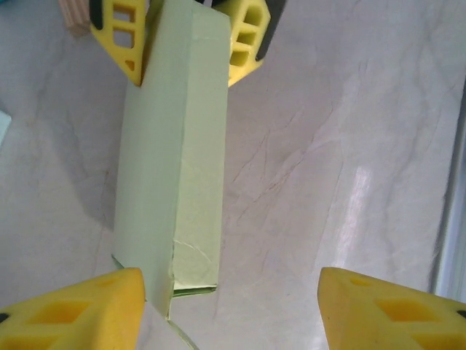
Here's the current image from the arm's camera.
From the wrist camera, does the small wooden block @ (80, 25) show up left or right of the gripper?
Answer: left
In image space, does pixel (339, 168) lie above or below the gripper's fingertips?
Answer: above
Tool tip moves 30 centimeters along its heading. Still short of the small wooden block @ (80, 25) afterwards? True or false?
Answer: false
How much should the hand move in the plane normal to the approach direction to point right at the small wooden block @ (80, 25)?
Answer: 13.5 centimeters to the left / 8.2 centimeters up
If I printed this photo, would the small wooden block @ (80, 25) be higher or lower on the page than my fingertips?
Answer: higher
